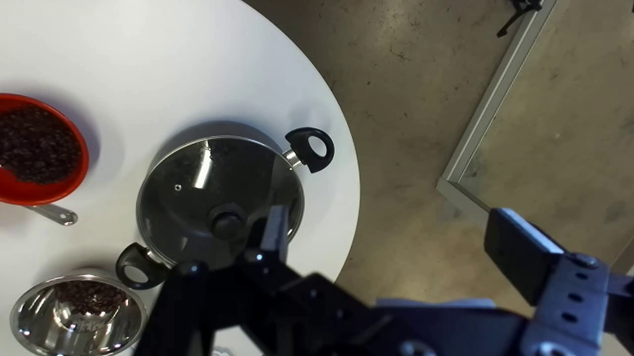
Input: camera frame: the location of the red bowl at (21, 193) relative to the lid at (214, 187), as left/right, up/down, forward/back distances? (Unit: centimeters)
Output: left: 24, down: 1 and back: 5
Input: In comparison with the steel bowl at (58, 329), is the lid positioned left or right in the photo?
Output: right
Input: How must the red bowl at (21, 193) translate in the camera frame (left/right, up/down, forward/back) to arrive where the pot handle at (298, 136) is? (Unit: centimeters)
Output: right: 36, up: 8 and forward: 6
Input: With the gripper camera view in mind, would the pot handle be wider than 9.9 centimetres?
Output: Nope.
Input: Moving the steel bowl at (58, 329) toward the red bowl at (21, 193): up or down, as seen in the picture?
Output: up
